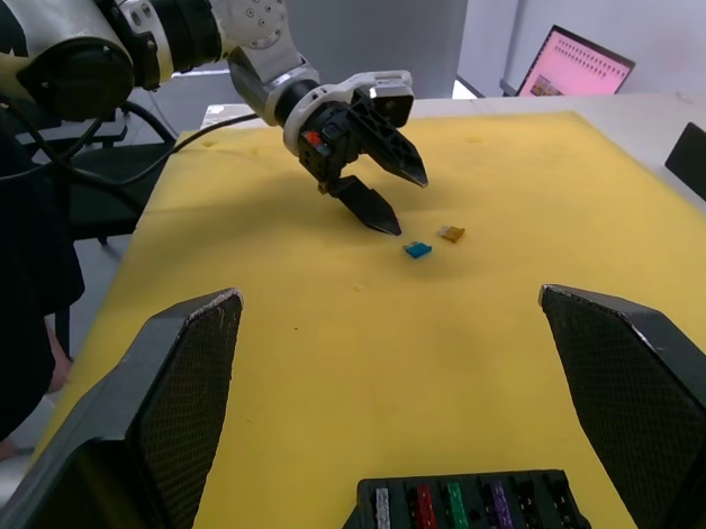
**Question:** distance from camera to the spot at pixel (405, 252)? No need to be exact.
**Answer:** Its depth is about 35 cm.

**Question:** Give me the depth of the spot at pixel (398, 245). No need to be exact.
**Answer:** Looks like 36 cm.

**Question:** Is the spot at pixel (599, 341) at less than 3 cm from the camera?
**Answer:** No.

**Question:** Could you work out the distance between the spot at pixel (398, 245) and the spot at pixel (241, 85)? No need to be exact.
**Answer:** Somewhere around 20 cm.

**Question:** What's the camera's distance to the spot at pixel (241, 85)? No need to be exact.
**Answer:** Close to 38 cm.

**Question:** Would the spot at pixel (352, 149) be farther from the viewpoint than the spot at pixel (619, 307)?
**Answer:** Yes.

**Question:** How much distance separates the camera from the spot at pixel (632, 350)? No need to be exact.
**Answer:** Around 7 cm.

